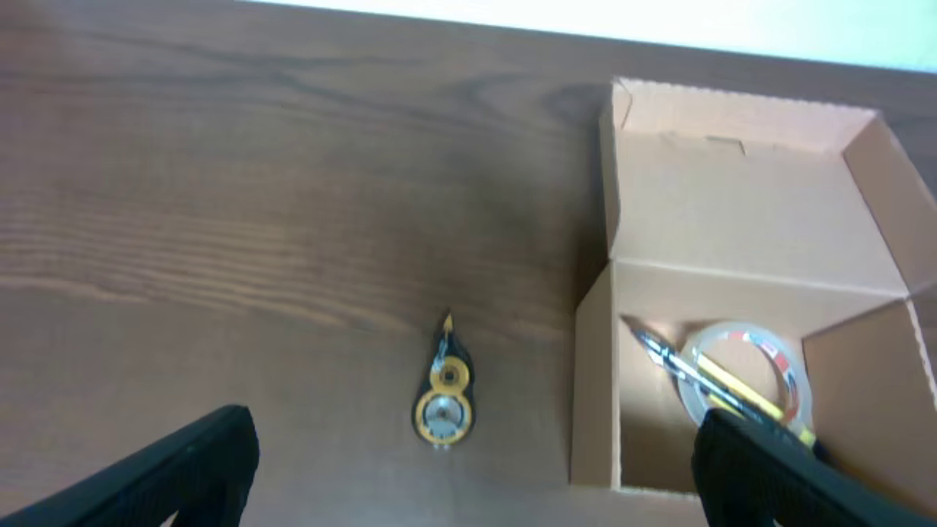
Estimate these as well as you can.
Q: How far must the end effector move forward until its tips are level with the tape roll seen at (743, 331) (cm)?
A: 23 centimeters
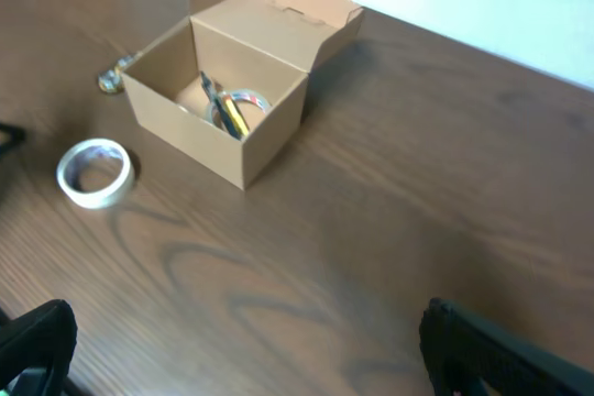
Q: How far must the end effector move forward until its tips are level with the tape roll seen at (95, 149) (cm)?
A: 39 centimeters
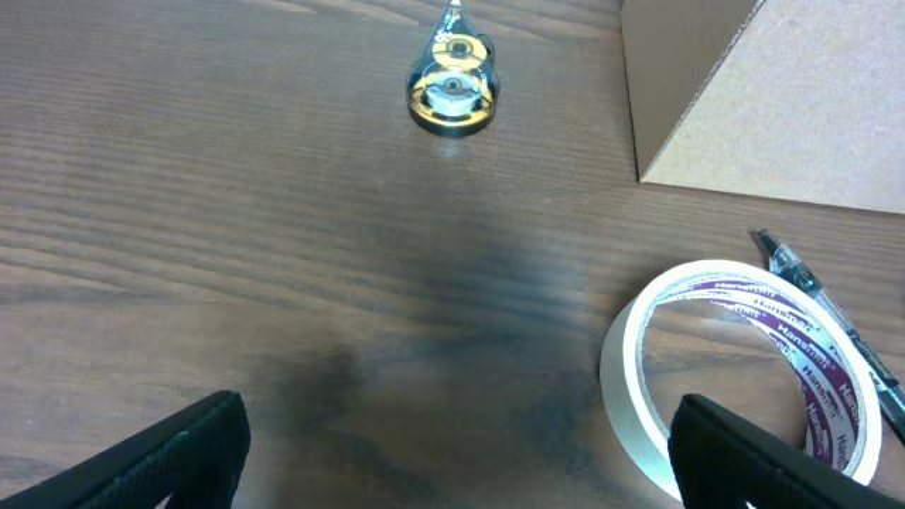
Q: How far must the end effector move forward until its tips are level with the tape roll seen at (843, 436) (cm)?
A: 4 centimeters
